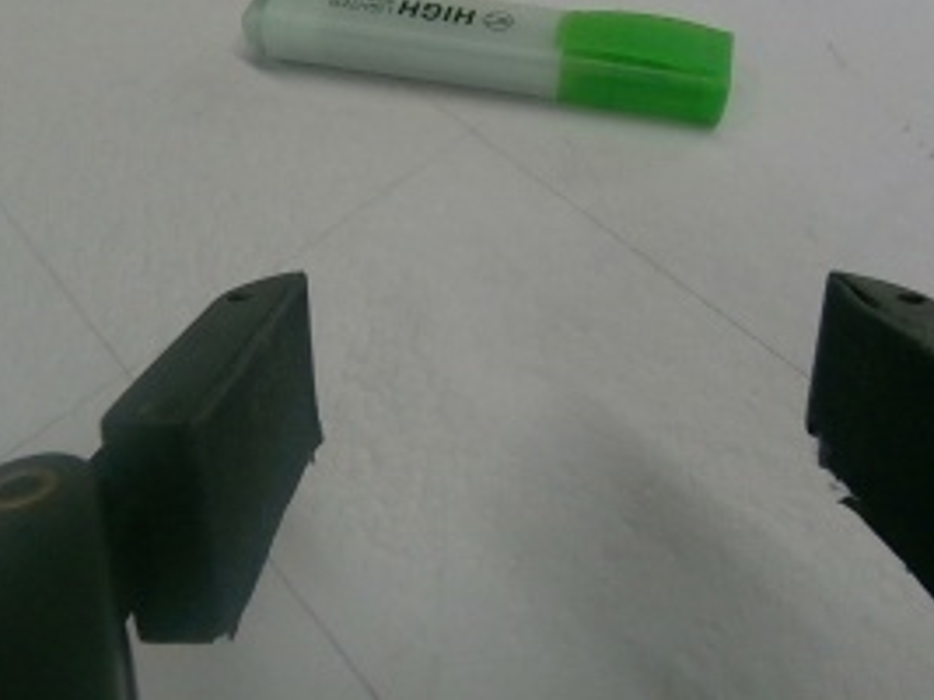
real length of the green cap: 1.6 in
the green cap est. width: 0.9 in
